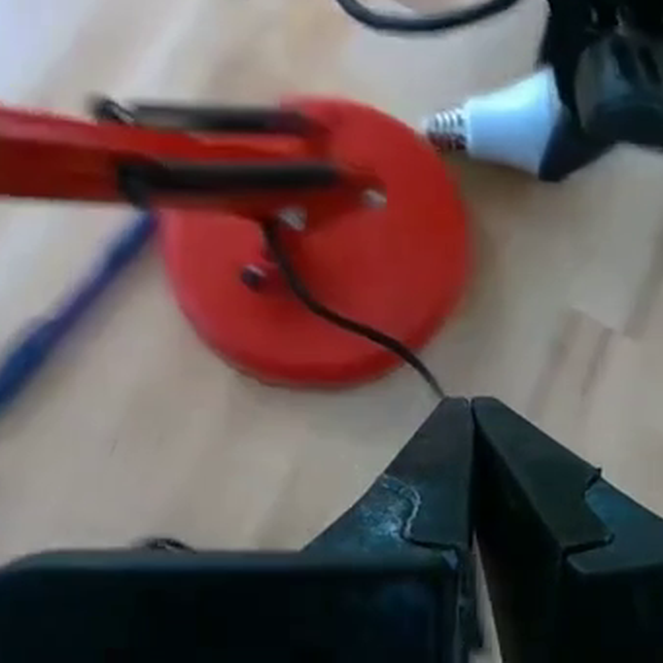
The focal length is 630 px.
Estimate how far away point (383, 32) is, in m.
0.369
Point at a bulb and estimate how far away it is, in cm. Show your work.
Position in the image: (498, 129)
Opposite edges: (485, 94), (514, 166)
Span in pixels = √((514 − 485)² + (166 − 94)²) = 78 px
Real span ≈ 3.9 cm
Distance = focal length × real span ÷ span in pixels = 630 × 3.9 ÷ 78 = 31.5 cm
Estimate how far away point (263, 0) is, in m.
0.363
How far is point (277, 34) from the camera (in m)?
0.358
